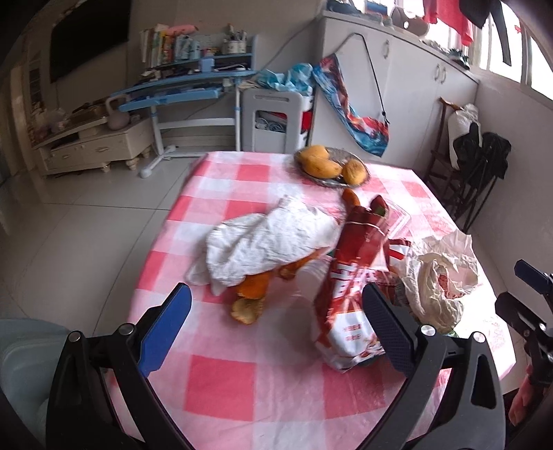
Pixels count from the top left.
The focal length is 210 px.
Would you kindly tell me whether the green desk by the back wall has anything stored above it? The desk by the back wall is actually blue, and there are books and other items on the shelf above it.
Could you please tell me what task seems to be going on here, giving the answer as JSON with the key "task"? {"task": "picking up or tidying items on a table"}
Please tell me the depth of point [163, 150] as seen from the camera. Roughly is fine. Answer in a sentence. Its depth is about 139 cm.
Which is closest to the camera between the crumpled white paper near [266, 242] and point [253, 166]? Answer in a sentence. I'd say the crumpled white paper near [266, 242].
Tell me how far into the scene the crumpled plastic bag near [439, 277] sits, measured from the camera. Roughly is fine. Tell me briefly. Looks like 14 cm.
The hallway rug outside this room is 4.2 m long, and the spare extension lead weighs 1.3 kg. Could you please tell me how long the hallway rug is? The hallway rug is 4.2 m long.
How far is the red snack bag near [353, 287] from me, looking through this camera? Roughly is fine. Answer in a sentence. The camera is 14 cm from the red snack bag near [353, 287].
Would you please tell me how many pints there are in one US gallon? Eight pints
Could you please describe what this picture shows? A dark gripper reaches over a table strewn with crumpled bags and packets, with a bowl of yellow items at its far end and a cluttered room behind.
